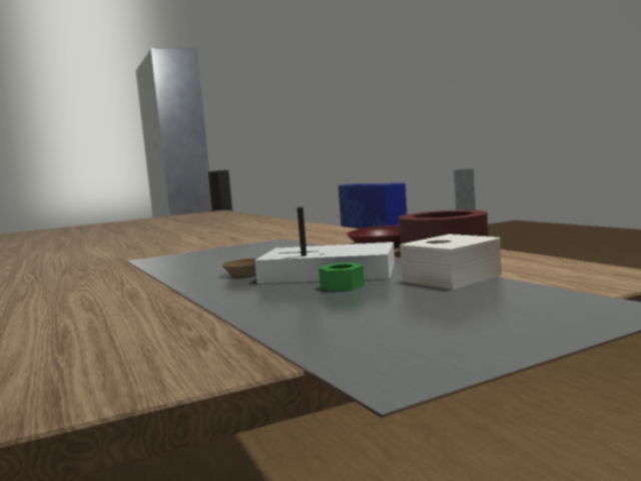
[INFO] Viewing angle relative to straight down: 83°
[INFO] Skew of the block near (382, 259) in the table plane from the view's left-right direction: 11°
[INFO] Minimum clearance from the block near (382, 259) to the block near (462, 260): 21 millimetres
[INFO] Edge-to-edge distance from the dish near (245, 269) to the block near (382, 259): 7 millimetres
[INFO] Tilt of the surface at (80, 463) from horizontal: 90°
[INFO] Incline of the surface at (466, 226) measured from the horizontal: 90°
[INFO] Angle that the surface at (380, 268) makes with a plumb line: 0°
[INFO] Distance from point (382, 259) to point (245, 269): 164 millimetres
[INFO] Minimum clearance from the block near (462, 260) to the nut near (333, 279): 38 millimetres
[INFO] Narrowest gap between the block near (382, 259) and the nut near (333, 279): 10 millimetres
